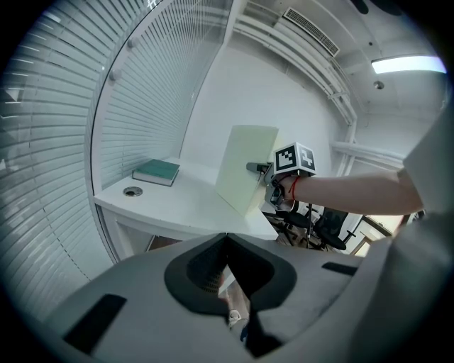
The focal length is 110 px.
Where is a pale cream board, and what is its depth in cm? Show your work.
Location: (250, 144)
Endpoints: (234, 208), (257, 126)
Span in pixels = sqrt((257 - 234)**2 + (208 - 126)**2) = 85 px
Actual span ~ 31.1 cm
Depth = focal length * actual span / span in pixels = 110 * 31.1 / 85 = 40.2 cm
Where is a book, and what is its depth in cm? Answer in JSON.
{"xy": [158, 171], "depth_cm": 42.3}
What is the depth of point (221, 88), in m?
1.155
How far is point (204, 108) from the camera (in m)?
1.193
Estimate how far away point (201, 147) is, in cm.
134.2
